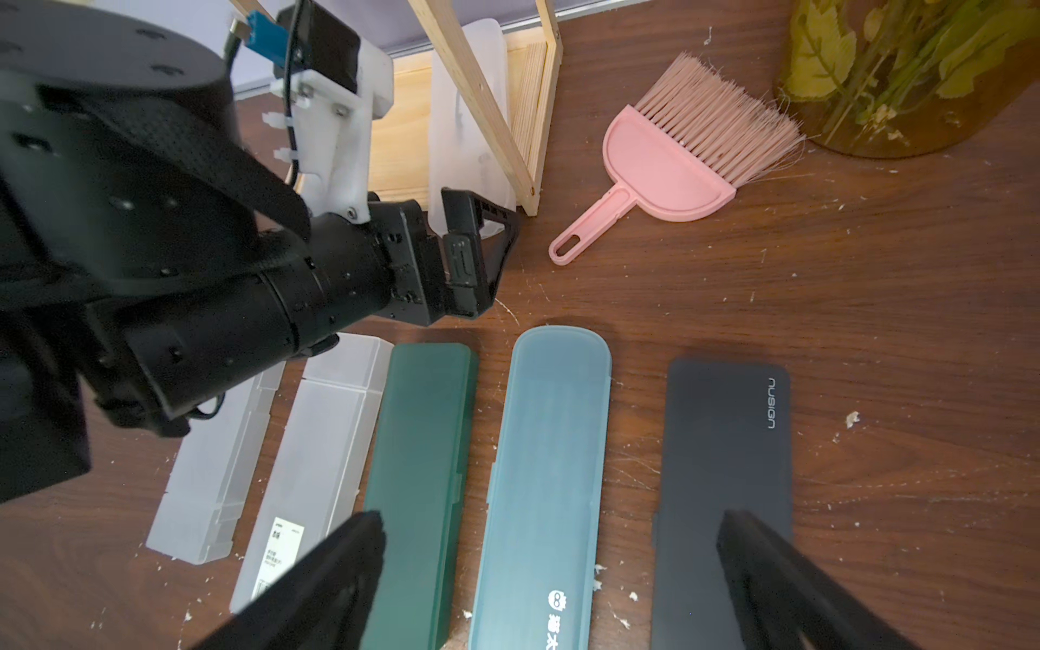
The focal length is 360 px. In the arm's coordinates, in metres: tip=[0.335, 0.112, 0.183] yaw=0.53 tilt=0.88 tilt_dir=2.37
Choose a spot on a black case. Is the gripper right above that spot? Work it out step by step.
Black case: at (727, 411)
Spot straight below the gripper: (609, 501)
Gap right in the image ≈ 0.076 m
Gap up in the image ≈ 0.049 m
Image right, in the arm's axes = (cos(yaw), sin(yaw)) = (cos(0.53), sin(0.53)) = (0.863, 0.506)
Image up, in the arm's axes = (-sin(yaw), cos(yaw)) = (-0.506, 0.863)
Move = gap right × image right + gap up × image up = 0.076 × (0.863, 0.506) + 0.049 × (-0.506, 0.863) = (0.041, 0.081) m
Goal = tip + move = (0.335, 0.112) + (0.041, 0.081) = (0.376, 0.193) m
Length of the move = √(0.041² + 0.081²) = 0.091 m
Lined up (within 0.02 m)? 0.091 ≥ 0.02, so no
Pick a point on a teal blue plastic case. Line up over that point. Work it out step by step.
Teal blue plastic case: at (532, 603)
Spot straight below the gripper: (609, 501)
Gap right in the image ≈ -0.050 m
Gap up in the image ≈ -0.055 m
Image right, in the arm's axes = (cos(yaw), sin(yaw)) = (cos(0.53), sin(0.53)) = (0.863, 0.506)
Image up, in the arm's axes = (-sin(yaw), cos(yaw)) = (-0.506, 0.863)
Move = gap right × image right + gap up × image up = -0.050 × (0.863, 0.506) + (-0.055) × (-0.506, 0.863) = (-0.015, -0.073) m
Goal = tip + move = (0.335, 0.112) + (-0.015, -0.073) = (0.320, 0.039) m
Length of the move = √((-0.015)² + (-0.073)²) = 0.075 m
Lined up before the move (within 0.02 m)? 0.075 ≥ 0.02, so no
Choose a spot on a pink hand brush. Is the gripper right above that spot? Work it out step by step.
Pink hand brush: at (699, 138)
Spot straight below the gripper: (609, 501)
Gap right in the image ≈ 0.091 m
Gap up in the image ≈ 0.256 m
Image right, in the arm's axes = (cos(yaw), sin(yaw)) = (cos(0.53), sin(0.53)) = (0.863, 0.506)
Image up, in the arm's axes = (-sin(yaw), cos(yaw)) = (-0.506, 0.863)
Move = gap right × image right + gap up × image up = 0.091 × (0.863, 0.506) + 0.256 × (-0.506, 0.863) = (-0.051, 0.267) m
Goal = tip + move = (0.335, 0.112) + (-0.051, 0.267) = (0.284, 0.379) m
Length of the move = √((-0.051)² + 0.267²) = 0.272 m
Lined up (within 0.02 m)? 0.272 ≥ 0.02, so no
